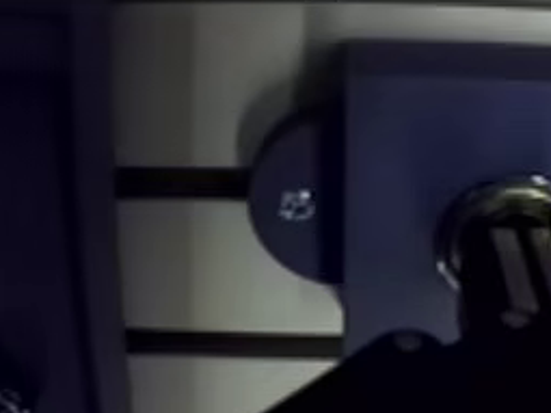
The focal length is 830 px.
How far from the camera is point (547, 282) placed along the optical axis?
0.147m

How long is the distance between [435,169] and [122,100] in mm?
76

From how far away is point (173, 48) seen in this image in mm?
187

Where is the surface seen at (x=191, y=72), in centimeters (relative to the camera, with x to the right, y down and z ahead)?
(-2.0, -3.1, 18.9)

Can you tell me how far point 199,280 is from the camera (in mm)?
217

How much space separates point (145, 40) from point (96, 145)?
27 mm

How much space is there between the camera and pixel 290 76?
0.616 ft

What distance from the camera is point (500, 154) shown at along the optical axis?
16.7cm

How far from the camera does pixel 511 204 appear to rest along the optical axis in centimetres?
16.8

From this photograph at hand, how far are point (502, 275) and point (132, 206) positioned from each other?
97 mm

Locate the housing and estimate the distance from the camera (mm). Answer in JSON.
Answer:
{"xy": [411, 135], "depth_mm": 166}

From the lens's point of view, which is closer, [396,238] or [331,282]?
[396,238]

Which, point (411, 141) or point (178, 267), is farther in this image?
point (178, 267)

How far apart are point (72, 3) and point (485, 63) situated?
0.277 ft

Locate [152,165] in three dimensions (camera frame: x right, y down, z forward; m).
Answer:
(-0.030, -0.010, 0.201)

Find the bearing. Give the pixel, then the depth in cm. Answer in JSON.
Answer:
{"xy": [519, 206], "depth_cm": 16.8}

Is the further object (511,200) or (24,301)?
(24,301)

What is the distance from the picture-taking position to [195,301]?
0.220m

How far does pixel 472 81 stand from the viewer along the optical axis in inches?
6.32
